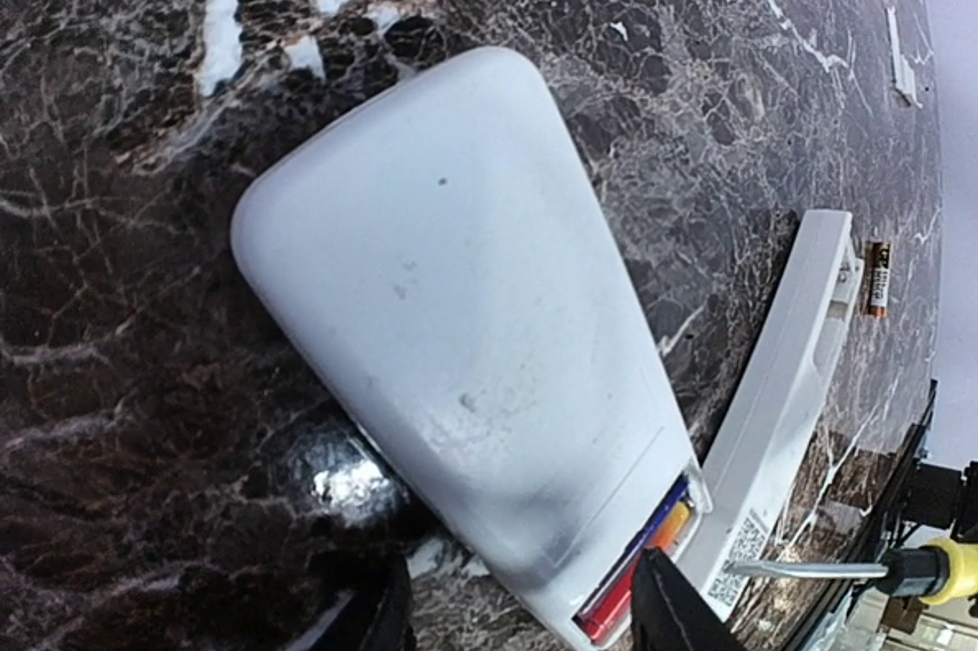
[request] Which fits the blank to make this false, farther from or closer to: 'the screwdriver @ (942, 571) is ___ the camera than the battery @ (880, 251)'?
[reply] farther from
[request] Assuming identical actual sizes, which would cover more pixels: the screwdriver @ (942, 571) or the battery @ (880, 251)?
[reply] the screwdriver
